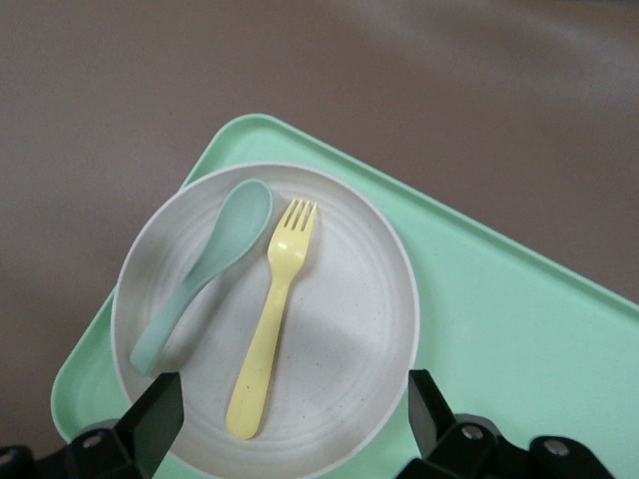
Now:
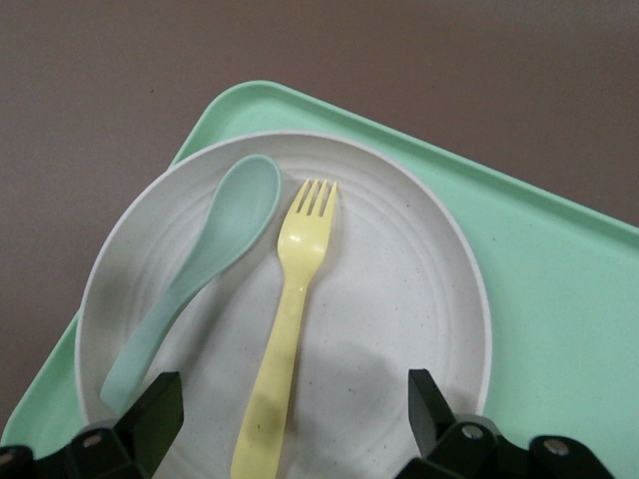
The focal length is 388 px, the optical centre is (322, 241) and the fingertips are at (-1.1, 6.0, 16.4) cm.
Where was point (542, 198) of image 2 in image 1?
[474, 226]
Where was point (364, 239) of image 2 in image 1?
[336, 250]
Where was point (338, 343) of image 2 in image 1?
[311, 329]
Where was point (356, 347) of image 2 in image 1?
[324, 332]
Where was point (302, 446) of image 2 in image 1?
[279, 403]
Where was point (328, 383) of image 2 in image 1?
[302, 358]
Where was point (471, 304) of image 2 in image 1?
[408, 306]
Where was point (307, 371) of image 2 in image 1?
[286, 348]
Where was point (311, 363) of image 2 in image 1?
[289, 343]
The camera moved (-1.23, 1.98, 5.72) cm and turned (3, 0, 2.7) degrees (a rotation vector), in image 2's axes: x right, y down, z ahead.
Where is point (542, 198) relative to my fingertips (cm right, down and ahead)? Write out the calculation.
Same point in image 1: (474, 226)
Lens distortion: small
With the camera's turn undone = (474, 226) rotated by (-3, 0, -2.7) degrees = (473, 239)
Disparity in x = 473 - 542 = -69 px
Pixels from centre = 473 - 322 = 151 px
Depth = (focal length · move right - pixels from centre · move ahead) / disparity = (388 · (-1.23) - 151 · 5.72) / (-69) = (-477.24 - 863.72) / (-69) = -1340.96 / (-69) = 19.4 cm
Right of the camera ≈ 11.2 cm
Down from the camera ≈ -2.2 cm
Offset = (right, down, depth) - fingertips = (11.2, -2.2, 19.4) - (-1.1, 6.0, 16.4) = (12.3, -8.2, 3.0) cm
Is that point where the fingertips would close? no
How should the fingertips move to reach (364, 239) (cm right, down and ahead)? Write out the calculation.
Same point in image 1: (336, 250)
Lens distortion: small
With the camera's turn undone = (336, 250) rotated by (-3, 0, -2.7) degrees = (337, 270)
Disparity in y = 270 - 239 = 31 px
Pixels from centre = 270 - 241 = 29 px
Depth = (focal length · move down - pixels from centre · move ahead) / disparity = (388 · 1.98 - 29 · 5.72) / 31 = (768.24 - 165.88) / 31 = 602.36 / 31 = 19.4 cm
Right of the camera = (x - centre x) · depth / focal length = (364 - 322) · 19.4 / 388 = 2.1 cm
Down from the camera = (y - centre y) · depth / focal length = (239 - 241) · 19.4 / 388 = -0.1 cm
Offset = (right, down, depth) - fingertips = (2.1, -0.1, 19.4) - (-1.1, 6.0, 16.4) = (3.2, -6.1, 3.0) cm
Is that point where the fingertips would close? no
